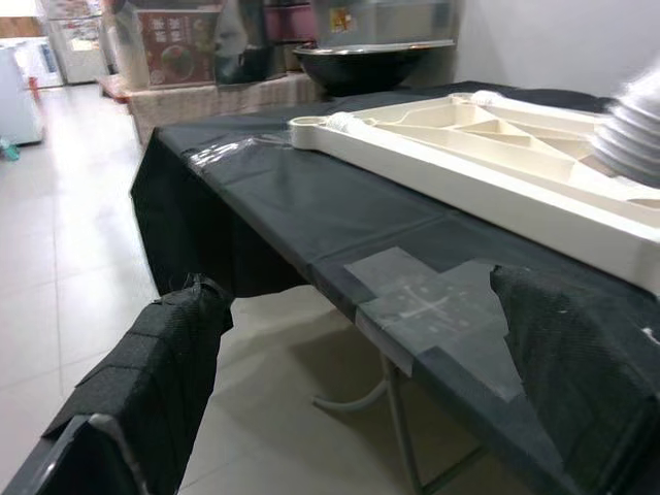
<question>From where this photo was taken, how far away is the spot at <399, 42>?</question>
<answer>42in</answer>
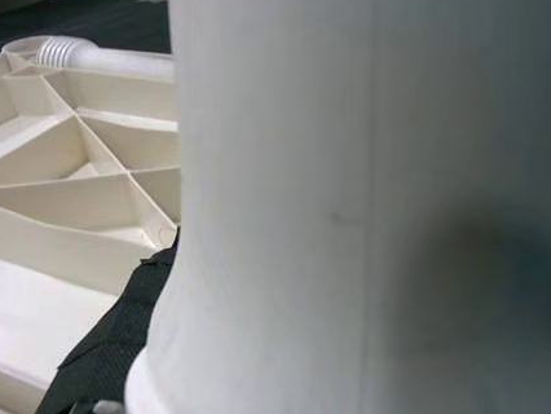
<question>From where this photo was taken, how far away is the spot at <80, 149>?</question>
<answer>14in</answer>
